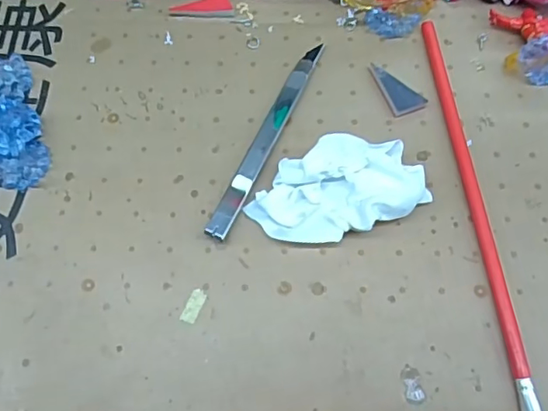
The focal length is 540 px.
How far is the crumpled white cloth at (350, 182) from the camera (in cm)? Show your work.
Edges: (260, 226), (421, 164)
Physical span across the line of sight: about 9.1 cm
Apparent span = sqrt((421 - 260)^2 + (226 - 164)^2) = 173 px
Depth = focal length * physical span / apparent span = 540 * 9.1 / 173 = 28.4 cm
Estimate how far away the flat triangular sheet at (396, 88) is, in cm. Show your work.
Edges: (368, 67), (425, 106)
Physical span across the line of sight: about 4.1 cm
Apparent span = sqrt((425 - 368)^2 + (106 - 67)^2) = 69 px
Depth = focal length * physical span / apparent span = 540 * 4.1 / 69 = 32.1 cm
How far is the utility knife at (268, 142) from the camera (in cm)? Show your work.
Edges: (318, 45), (212, 237)
Physical span across the line of sight: about 12.4 cm
Apparent span = sqrt((318 - 212)^2 + (237 - 45)^2) = 219 px
Depth = focal length * physical span / apparent span = 540 * 12.4 / 219 = 30.6 cm
